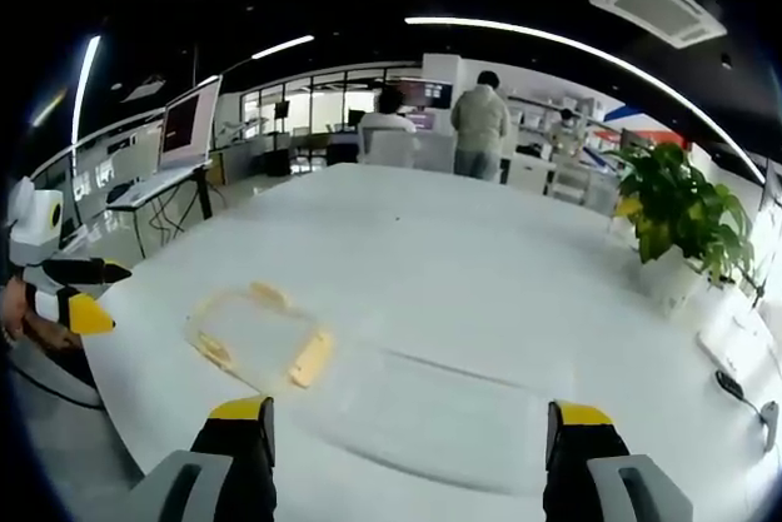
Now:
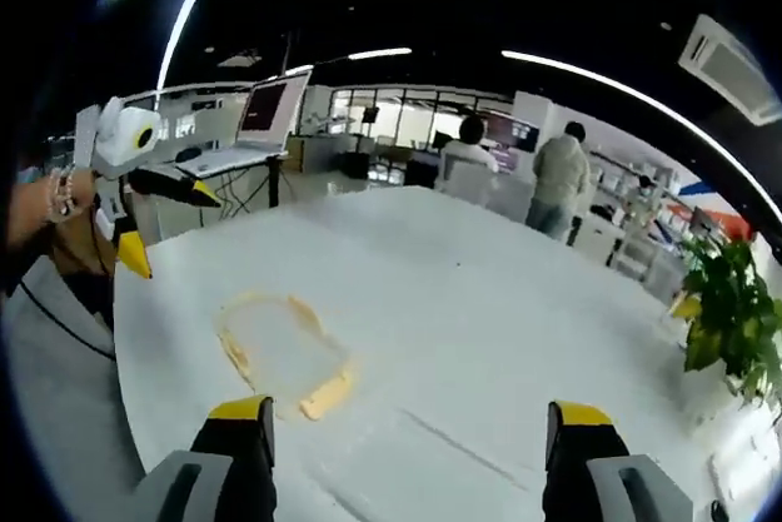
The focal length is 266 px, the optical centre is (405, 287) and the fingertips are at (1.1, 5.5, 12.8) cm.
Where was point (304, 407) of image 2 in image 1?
[294, 377]
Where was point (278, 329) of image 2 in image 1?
[247, 318]
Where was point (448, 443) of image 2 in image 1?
[438, 368]
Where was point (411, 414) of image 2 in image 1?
[395, 353]
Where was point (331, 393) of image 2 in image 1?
[314, 356]
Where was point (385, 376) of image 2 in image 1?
[359, 326]
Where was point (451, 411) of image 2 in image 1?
[430, 340]
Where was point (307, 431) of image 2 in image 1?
[302, 398]
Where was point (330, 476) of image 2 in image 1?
[335, 431]
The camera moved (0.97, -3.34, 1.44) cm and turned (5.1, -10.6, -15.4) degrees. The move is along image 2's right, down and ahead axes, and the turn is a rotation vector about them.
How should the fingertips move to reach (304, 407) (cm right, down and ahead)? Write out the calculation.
Same point in image 1: (294, 377)
Lens distortion: too large to triangulate
Depth: about 21.4 cm
Right of the camera: about -9.3 cm
Down from the camera: about 11.1 cm
From the fingertips = (right, down, depth) - fingertips = (-9.3, 11.1, 21.4) - (1.1, 5.5, 12.8) = (-10.4, 5.6, 8.6) cm
Between the fingers? no
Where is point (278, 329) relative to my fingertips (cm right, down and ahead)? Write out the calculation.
Same point in image 1: (247, 318)
Lens distortion: too large to triangulate
Depth: about 29.1 cm
Right of the camera: about -15.3 cm
Down from the camera: about 5.1 cm
From the fingertips = (right, down, depth) - fingertips = (-15.3, 5.1, 29.1) - (1.1, 5.5, 12.8) = (-16.4, -0.4, 16.3) cm
Between the fingers? no
